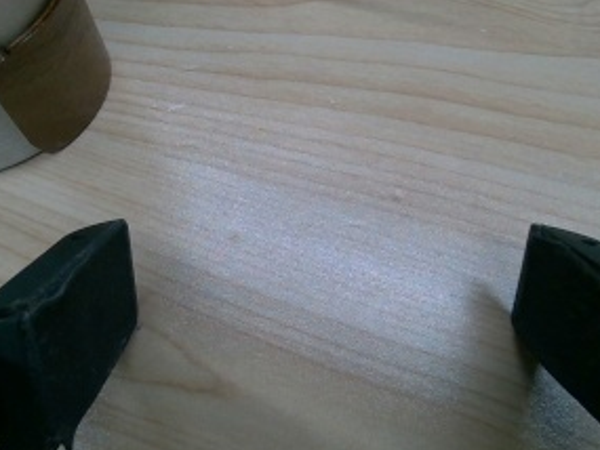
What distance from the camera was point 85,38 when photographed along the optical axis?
115mm

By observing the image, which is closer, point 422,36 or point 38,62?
point 38,62

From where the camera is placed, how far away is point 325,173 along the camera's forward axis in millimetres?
119

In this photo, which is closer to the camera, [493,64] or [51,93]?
[51,93]

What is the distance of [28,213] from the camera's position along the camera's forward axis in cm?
11.1

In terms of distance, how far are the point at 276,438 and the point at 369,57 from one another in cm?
10.7

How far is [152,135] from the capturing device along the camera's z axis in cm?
12.3

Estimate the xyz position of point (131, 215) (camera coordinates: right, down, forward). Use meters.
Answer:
(-0.042, -0.002, 0.111)

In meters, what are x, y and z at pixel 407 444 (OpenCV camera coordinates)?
(0.021, 0.044, 0.090)

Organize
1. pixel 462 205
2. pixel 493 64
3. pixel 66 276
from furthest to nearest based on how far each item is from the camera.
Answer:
1. pixel 493 64
2. pixel 462 205
3. pixel 66 276

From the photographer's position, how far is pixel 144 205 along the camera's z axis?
11.3 centimetres

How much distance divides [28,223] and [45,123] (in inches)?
1.01

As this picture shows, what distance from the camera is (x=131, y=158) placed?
11.9 centimetres

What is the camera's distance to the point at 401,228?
0.368 feet

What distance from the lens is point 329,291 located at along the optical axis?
104 mm

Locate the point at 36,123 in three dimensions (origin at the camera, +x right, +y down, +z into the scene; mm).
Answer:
(-65, -25, 110)

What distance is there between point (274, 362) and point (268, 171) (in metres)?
0.049

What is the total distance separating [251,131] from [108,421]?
0.078 metres

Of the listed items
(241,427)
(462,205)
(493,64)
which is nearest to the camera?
(241,427)

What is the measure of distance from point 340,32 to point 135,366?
11.2 centimetres

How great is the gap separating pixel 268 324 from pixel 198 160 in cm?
4.7

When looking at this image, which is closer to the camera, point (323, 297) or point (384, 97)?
point (323, 297)

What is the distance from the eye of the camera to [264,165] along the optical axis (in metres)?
0.119
